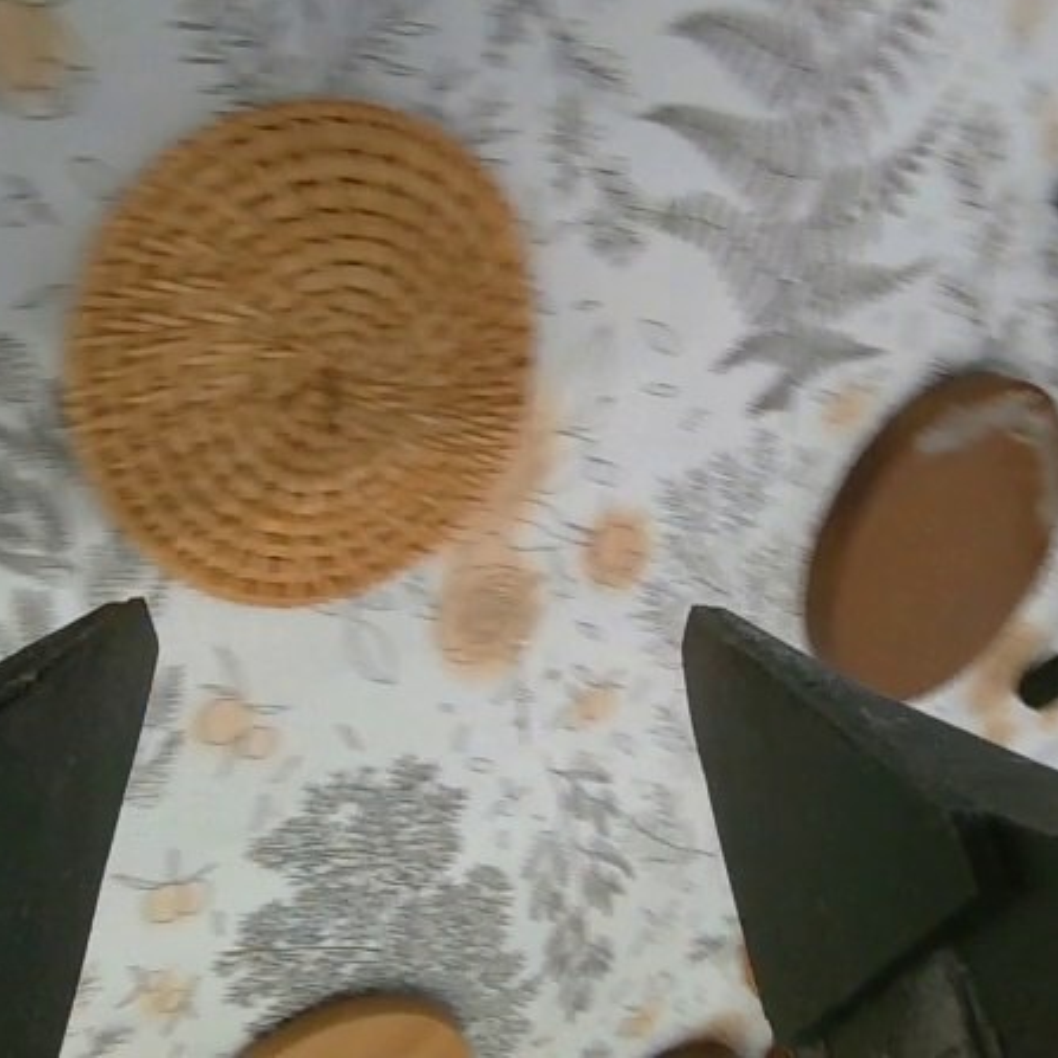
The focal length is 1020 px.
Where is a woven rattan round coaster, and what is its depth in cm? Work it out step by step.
Position in the image: (301, 342)
Edge pixels: (298, 102), (298, 604)
Span in pixels = 604 - 102 = 502 px
Physical span ~ 9.8 cm
Distance from the camera = focal length * physical span / span in pixels = 1020 * 9.8 / 502 = 19.9 cm
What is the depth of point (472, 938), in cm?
28.7
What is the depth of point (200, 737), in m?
0.220
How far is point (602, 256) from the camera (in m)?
0.225
